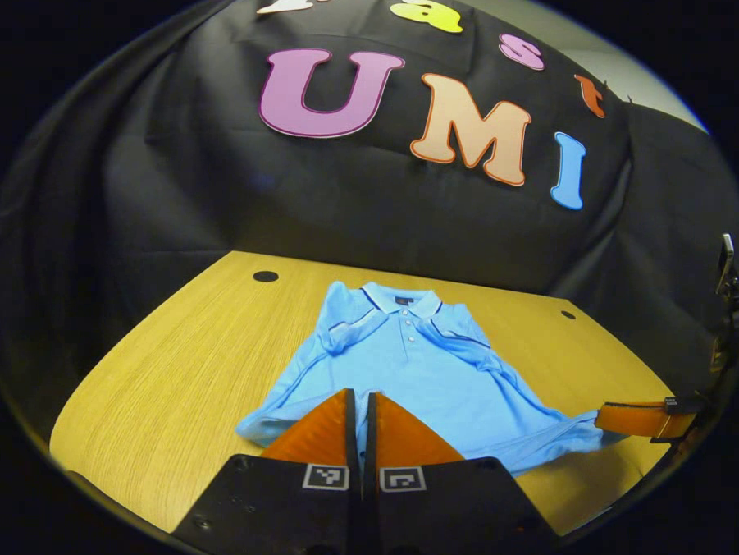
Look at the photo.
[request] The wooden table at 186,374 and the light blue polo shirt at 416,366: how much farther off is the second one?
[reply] Around 10.1 centimeters deeper.
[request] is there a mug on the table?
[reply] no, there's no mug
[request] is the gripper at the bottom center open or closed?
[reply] closed, or very nearly
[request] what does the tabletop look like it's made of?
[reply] it looks like light wood or a wood-grain laminate.
